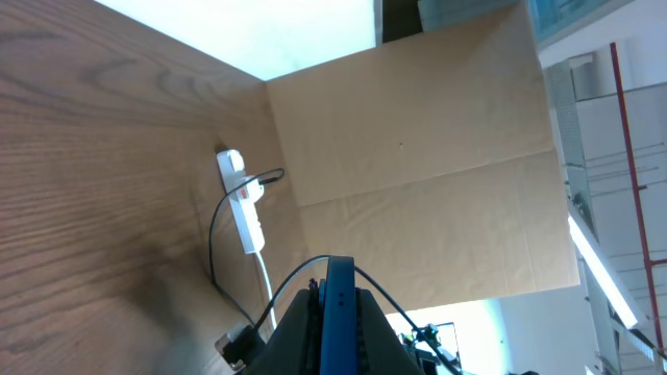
Let me know the depth of the spot at (x=579, y=114). -> 273.6 cm.
Need depth of the long strip light at (x=599, y=272) from the camera. -> 279.0 cm.
Please report the distance between the lens and the brown cardboard panel at (x=417, y=136). -> 98.7 cm.
farther from camera: the spot at (x=309, y=181) or the spot at (x=97, y=306)? -> The spot at (x=309, y=181).
Tell me the distance from the viewpoint to the spot at (x=509, y=127). -> 93.5 cm.
Is the spot at (x=223, y=61) further away from the camera than the spot at (x=637, y=259)? Write 1 for yes and 0 for no. -> 0
